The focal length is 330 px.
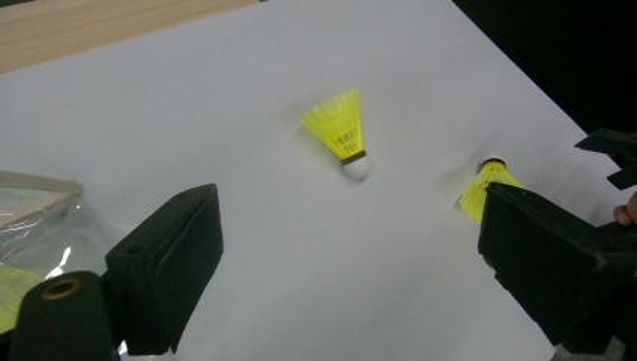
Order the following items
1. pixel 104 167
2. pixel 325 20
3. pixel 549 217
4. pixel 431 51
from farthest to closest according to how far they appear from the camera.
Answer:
pixel 431 51 > pixel 325 20 > pixel 104 167 > pixel 549 217

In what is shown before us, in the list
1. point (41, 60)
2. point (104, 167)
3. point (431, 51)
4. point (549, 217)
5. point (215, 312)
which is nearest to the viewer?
point (549, 217)

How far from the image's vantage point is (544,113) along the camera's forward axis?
0.453 meters

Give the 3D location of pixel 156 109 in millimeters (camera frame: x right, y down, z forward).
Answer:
(-152, -67, 306)

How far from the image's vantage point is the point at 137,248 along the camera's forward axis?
6.3 cm

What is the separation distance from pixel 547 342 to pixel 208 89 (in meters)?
0.419

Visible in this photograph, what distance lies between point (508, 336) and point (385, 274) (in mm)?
134

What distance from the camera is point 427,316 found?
0.961 feet

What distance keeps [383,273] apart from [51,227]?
10.69 inches

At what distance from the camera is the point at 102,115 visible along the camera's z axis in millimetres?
290

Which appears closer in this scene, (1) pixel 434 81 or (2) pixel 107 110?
(2) pixel 107 110

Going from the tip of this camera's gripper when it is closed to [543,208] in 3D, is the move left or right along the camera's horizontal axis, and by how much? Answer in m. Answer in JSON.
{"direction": "right", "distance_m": 0.044}

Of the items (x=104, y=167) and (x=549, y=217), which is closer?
(x=549, y=217)

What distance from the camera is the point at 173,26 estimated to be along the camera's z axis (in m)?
0.376

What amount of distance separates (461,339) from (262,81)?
0.320m

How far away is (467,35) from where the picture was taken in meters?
0.481

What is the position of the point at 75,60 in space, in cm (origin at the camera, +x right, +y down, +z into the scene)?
(-22.7, -11.2, 30.3)

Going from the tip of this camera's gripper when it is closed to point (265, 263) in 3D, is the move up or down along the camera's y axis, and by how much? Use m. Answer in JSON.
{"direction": "down", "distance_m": 0.064}

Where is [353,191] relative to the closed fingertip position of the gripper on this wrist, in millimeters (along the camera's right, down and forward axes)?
(26, 5, 212)

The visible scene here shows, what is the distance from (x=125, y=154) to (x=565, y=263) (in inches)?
12.15

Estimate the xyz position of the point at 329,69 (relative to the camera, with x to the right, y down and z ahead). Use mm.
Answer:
(15, -129, 382)

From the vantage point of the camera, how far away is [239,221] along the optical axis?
28.3cm

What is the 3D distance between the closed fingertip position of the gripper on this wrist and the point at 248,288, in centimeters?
18.4

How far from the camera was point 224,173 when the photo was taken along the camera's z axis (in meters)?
0.298

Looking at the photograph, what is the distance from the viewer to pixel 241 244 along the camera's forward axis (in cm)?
27.6
